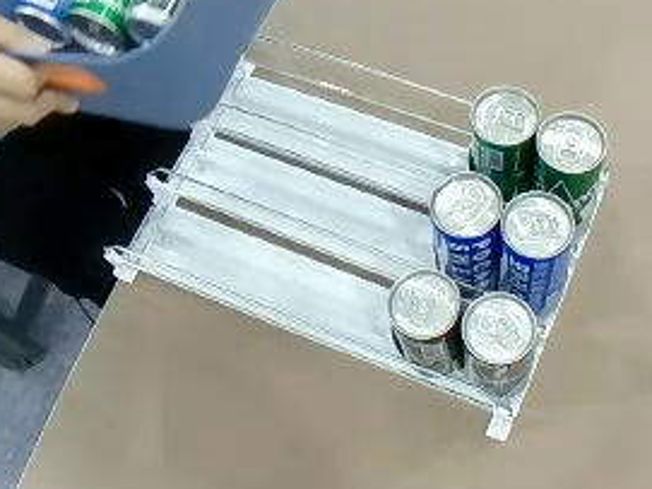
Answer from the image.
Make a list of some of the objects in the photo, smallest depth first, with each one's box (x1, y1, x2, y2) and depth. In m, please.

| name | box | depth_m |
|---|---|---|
| silver soda can | [462, 291, 539, 395] | 0.589 |
| blue soda can | [500, 193, 575, 316] | 0.594 |
| blue soda can | [431, 171, 503, 294] | 0.603 |
| green soda can | [537, 113, 606, 214] | 0.614 |
| green soda can | [472, 87, 539, 200] | 0.627 |
| clear acrylic can rack | [108, 39, 563, 441] | 0.765 |

